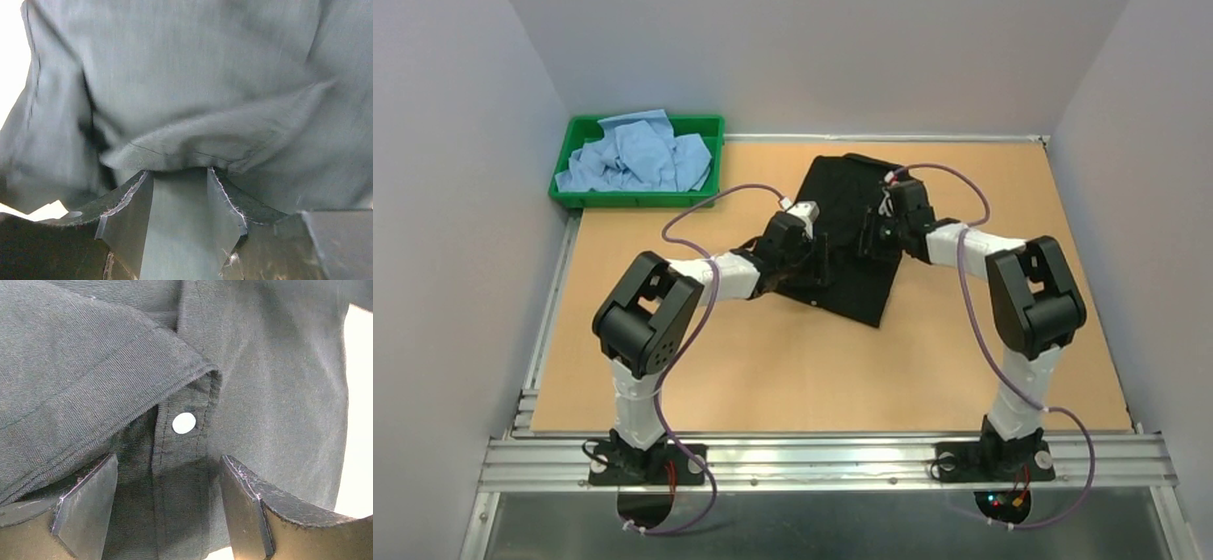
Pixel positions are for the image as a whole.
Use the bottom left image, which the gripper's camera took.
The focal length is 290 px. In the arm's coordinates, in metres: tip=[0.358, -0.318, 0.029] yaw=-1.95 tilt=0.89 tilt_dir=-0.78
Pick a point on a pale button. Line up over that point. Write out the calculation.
Pale button: at (184, 424)
Going straight down, the gripper lands at: (167, 459)
Error right in the picture ≈ 0.001 m
Error up in the picture ≈ 0.020 m
Picture right, in the arm's axes = (cos(yaw), sin(yaw)) = (cos(-1.95), sin(-1.95)) = (-0.370, -0.929)
Picture up, in the arm's axes = (-sin(yaw), cos(yaw)) = (0.929, -0.370)
Move = error right × picture right + error up × picture up = 0.001 × (-0.370, -0.929) + 0.020 × (0.929, -0.370) = (0.018, -0.008) m
Goal = tip + move = (0.358, -0.318) + (0.018, -0.008) = (0.376, -0.326) m
Length of the move = √(0.018² + (-0.008)²) = 0.01970 m
Lined up before moving (within 0.02 m)? 0.01970 < 0.02, so yes
